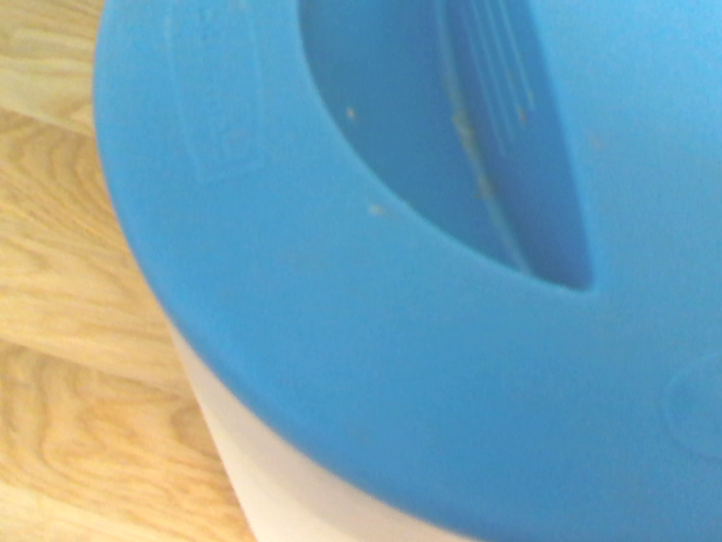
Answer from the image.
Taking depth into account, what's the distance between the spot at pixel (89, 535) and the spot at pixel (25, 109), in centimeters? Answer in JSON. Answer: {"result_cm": 20.5}
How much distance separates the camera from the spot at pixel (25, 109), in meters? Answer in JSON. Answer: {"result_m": 0.401}
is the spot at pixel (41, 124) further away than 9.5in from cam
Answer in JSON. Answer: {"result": true}
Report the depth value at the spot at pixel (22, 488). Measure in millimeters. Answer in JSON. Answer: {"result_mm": 318}
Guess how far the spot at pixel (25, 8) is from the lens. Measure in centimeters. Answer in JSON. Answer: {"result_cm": 43.2}
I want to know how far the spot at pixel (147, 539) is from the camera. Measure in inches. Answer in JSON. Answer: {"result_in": 12.4}
